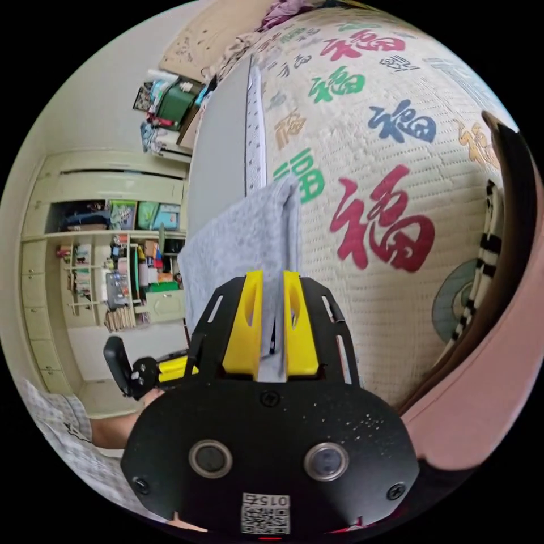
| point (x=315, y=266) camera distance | 23.6cm |
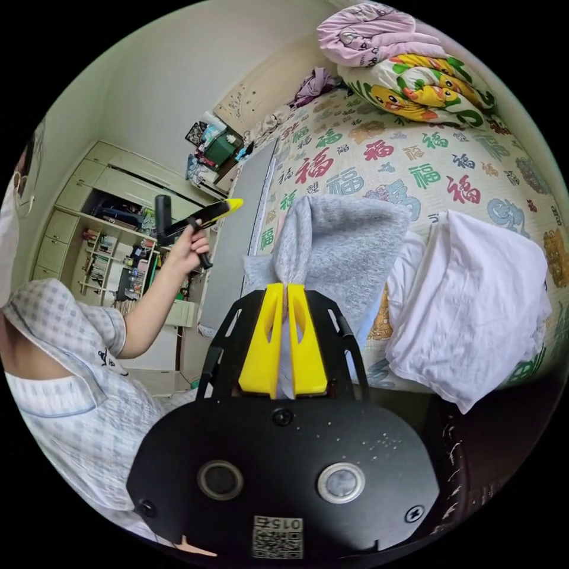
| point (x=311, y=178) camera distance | 82.1cm |
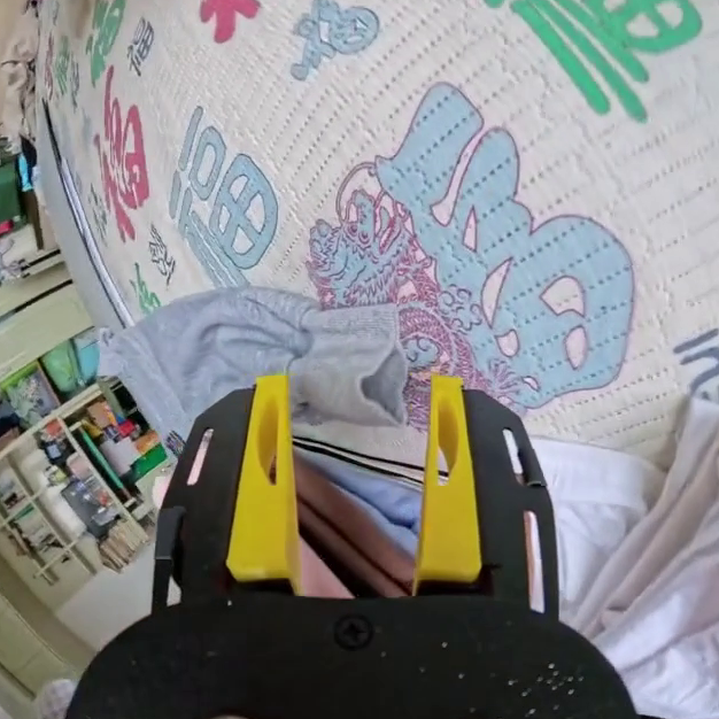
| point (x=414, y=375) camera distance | 26.3cm |
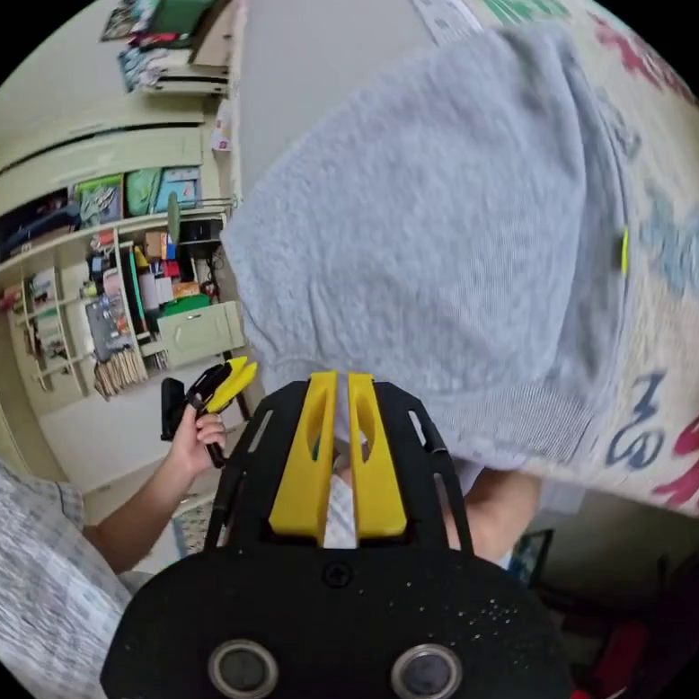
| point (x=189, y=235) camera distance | 203.7cm |
